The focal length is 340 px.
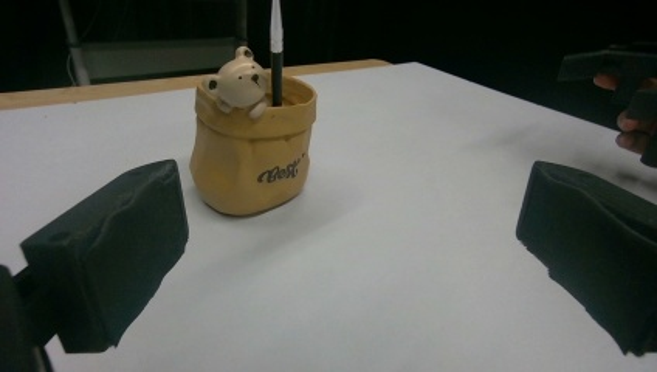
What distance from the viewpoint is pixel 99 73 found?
4.864 ft

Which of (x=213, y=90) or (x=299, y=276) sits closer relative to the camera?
(x=213, y=90)

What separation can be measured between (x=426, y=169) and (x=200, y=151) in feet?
0.683

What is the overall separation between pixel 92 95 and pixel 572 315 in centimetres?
50.5

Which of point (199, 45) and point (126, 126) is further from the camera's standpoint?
point (199, 45)

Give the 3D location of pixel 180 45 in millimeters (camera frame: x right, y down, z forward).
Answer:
(-726, -689, 1641)

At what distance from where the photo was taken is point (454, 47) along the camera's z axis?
1.053 metres

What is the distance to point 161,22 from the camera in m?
1.739

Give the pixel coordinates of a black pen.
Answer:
(275,47)

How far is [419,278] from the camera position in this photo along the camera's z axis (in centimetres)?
20.7

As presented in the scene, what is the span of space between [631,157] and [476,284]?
382 mm

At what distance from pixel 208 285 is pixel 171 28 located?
1999 mm

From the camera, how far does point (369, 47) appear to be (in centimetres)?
140.3

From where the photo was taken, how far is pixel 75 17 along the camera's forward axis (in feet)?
4.775

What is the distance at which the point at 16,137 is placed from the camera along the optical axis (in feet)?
0.881

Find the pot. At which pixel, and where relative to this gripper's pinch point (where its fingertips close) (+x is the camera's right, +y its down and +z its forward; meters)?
(251,155), offset (-0.051, -0.014, 0.095)

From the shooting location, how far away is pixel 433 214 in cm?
26.5

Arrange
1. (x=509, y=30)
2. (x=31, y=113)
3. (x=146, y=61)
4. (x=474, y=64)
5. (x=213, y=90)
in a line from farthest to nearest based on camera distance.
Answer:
1. (x=146, y=61)
2. (x=474, y=64)
3. (x=509, y=30)
4. (x=31, y=113)
5. (x=213, y=90)

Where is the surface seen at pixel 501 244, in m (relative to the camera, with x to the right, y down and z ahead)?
(0.127, 0.043, 0.247)
